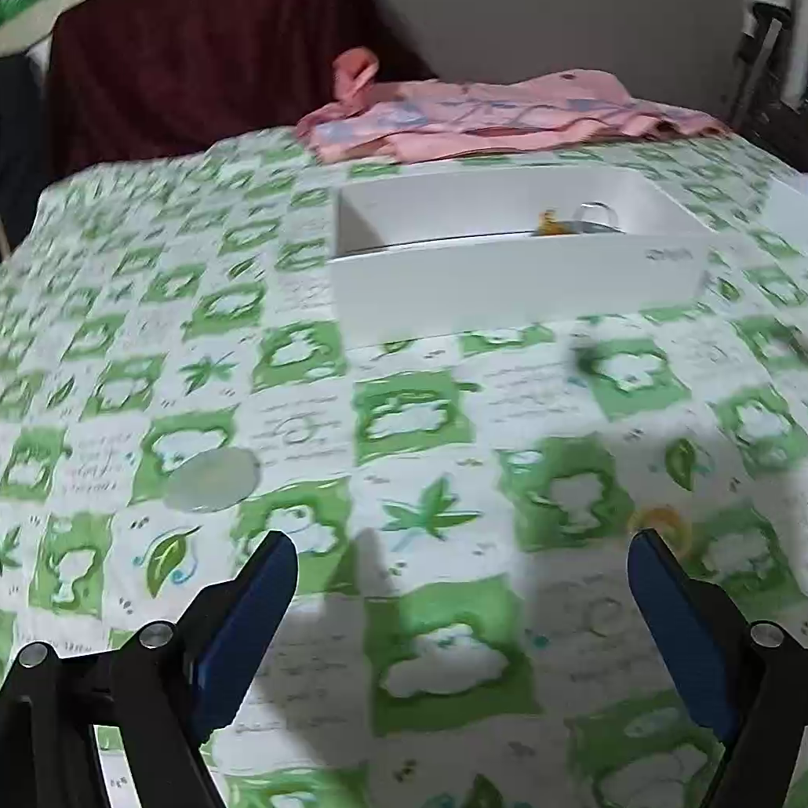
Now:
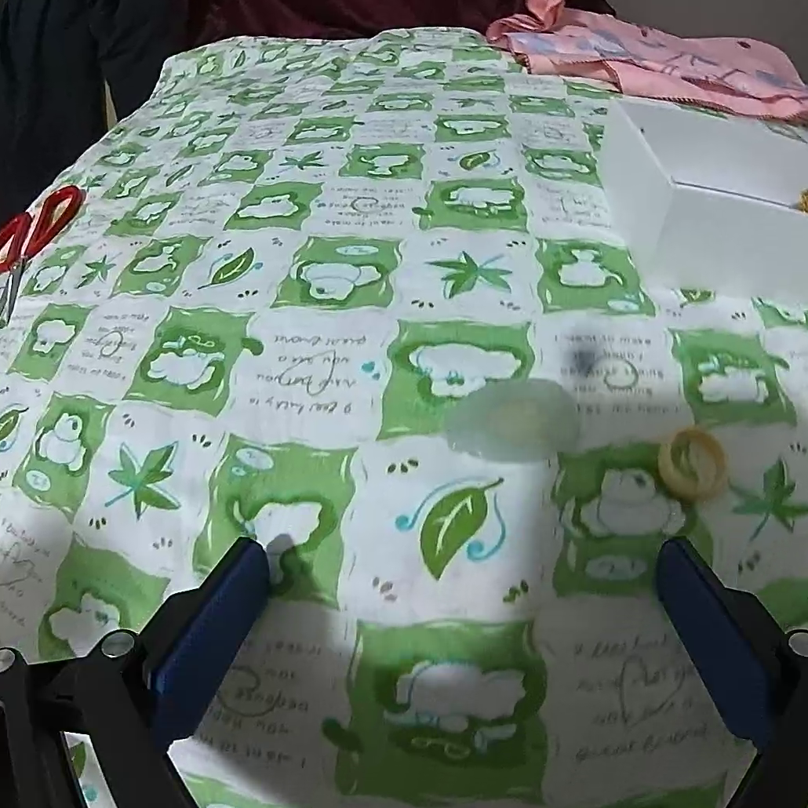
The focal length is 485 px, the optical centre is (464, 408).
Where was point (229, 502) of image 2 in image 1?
[47, 557]
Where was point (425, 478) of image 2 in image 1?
[152, 529]
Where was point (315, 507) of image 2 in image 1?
[91, 552]
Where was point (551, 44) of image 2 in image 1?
[352, 128]
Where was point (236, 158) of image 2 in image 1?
[76, 296]
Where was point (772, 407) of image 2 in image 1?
[445, 431]
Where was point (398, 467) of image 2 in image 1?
[137, 524]
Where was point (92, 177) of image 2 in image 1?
out of view
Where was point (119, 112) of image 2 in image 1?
[10, 243]
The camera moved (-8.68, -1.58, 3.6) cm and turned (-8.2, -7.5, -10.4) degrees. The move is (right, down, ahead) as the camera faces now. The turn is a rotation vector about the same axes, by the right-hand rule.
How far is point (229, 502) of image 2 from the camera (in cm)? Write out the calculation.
Match in image 1: (47, 557)
Lens distortion: too large to triangulate
Depth ≈ 11.8 cm
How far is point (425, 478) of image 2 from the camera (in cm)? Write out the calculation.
Match in image 1: (152, 529)
Lens distortion: too large to triangulate
Depth ≈ 12.5 cm
